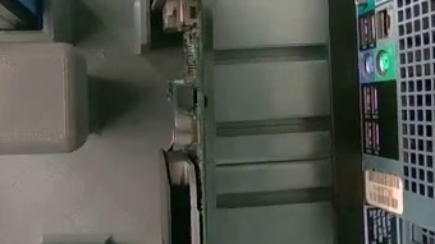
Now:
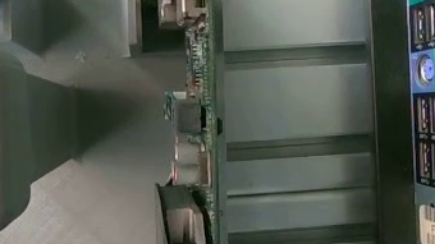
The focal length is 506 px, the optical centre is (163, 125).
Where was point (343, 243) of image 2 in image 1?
[307, 202]
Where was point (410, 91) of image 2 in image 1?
[358, 81]
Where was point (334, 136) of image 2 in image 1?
[300, 117]
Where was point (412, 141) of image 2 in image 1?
[360, 120]
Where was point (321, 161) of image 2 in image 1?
[291, 137]
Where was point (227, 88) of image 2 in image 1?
[216, 79]
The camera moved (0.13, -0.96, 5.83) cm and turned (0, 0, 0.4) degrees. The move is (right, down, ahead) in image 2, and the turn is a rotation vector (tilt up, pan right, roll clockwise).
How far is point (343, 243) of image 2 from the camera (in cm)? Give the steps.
Same point in image 1: (307, 202)
Lens distortion: small
With the camera's turn undone = (307, 202) rotated by (0, 0, -0.4) degrees = (308, 201)
Disparity in y = 201 − 243 = -42 px
Pixels from centre = 201 − 125 = 76 px
Depth = (focal length × move down − pixels from centre × move ahead) / disparity = (506 × (-0.96) − 76 × 5.83) / (-42) = (-485.76 − 443.08) / (-42) = -928.84 / (-42) = 22.1 cm
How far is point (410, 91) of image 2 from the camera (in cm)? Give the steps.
Same point in image 1: (358, 81)
Lens distortion: small
With the camera's turn undone = (358, 81) rotated by (0, 0, -0.4) degrees = (358, 80)
Disparity in x = 358 − 410 = -52 px
Pixels from centre = 358 − 163 = 195 px
Depth = (focal length × move right − pixels from centre × move ahead) / disparity = (506 × 0.13 − 195 × 5.83) / (-52) = (65.78 − 1136.85) / (-52) = -1071.07 / (-52) = 20.6 cm
